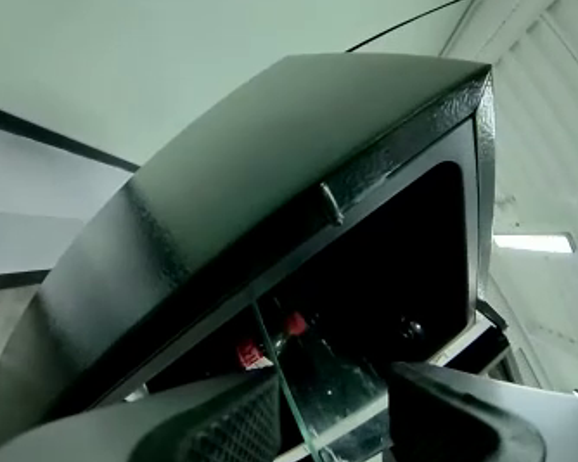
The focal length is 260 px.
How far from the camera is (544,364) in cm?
273.3

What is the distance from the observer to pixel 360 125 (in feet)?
0.370

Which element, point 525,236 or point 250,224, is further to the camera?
point 525,236

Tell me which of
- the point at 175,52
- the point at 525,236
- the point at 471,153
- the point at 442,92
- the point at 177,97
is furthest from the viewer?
the point at 525,236

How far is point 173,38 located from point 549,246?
9.064 feet

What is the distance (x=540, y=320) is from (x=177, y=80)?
4.628 metres

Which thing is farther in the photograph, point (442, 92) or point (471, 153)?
point (471, 153)

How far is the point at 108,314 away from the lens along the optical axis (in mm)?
151

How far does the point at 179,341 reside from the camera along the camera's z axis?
125 mm

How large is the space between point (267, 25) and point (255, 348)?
0.929 metres

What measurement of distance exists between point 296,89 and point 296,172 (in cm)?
12.5

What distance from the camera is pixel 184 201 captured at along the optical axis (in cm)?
14.8

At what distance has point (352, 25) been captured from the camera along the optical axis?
92.0cm

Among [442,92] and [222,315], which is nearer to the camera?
[442,92]

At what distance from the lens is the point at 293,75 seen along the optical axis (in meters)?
0.242

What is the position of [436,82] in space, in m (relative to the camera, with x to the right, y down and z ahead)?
(0.069, -0.074, 0.104)

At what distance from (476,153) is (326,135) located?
3.42 inches

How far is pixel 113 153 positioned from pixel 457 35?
2117 millimetres

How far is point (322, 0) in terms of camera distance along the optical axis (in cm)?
73.3

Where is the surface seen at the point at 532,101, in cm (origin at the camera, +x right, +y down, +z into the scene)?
(179.9, -103.4, 135.1)

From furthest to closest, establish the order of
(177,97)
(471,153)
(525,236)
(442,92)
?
(525,236), (177,97), (471,153), (442,92)

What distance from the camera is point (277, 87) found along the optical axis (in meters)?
0.234

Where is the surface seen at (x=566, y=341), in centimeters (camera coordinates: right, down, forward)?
(358.6, 147.3, 208.8)
